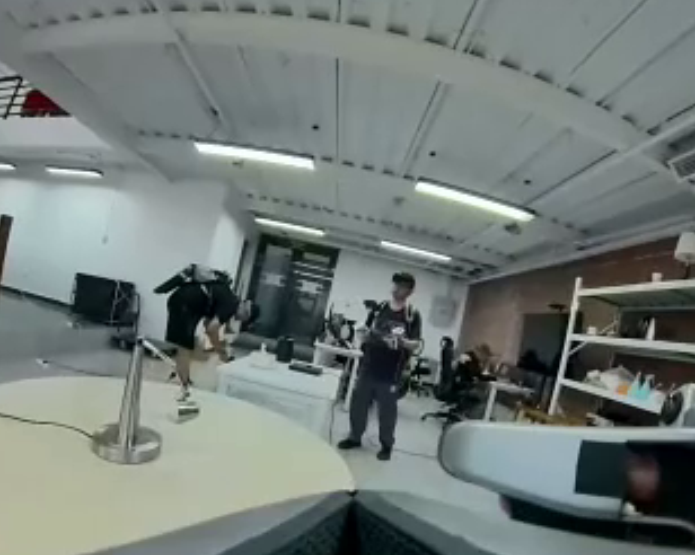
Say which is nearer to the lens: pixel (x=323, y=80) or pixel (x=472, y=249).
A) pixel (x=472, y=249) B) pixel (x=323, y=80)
B
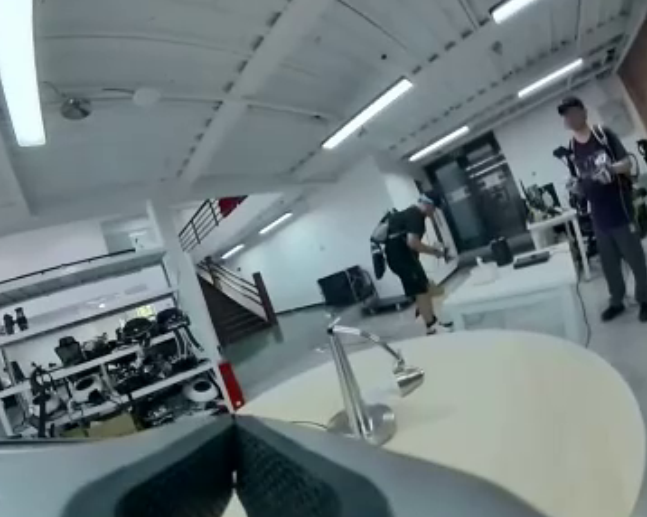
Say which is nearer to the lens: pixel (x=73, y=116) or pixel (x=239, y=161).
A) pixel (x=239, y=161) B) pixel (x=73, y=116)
B
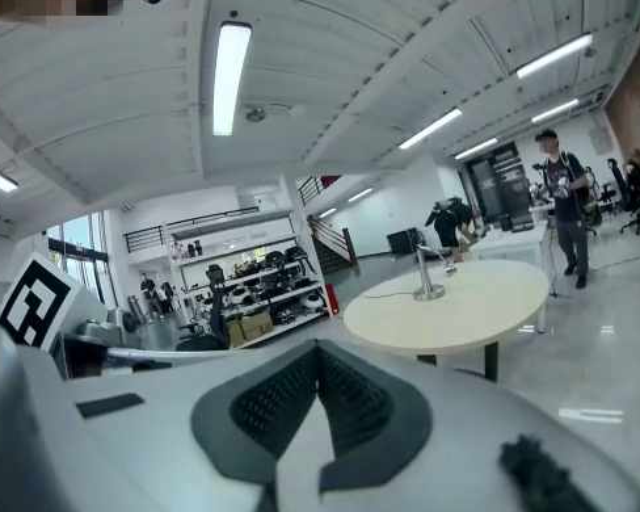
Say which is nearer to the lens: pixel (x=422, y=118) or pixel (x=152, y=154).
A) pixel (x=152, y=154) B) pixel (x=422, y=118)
A
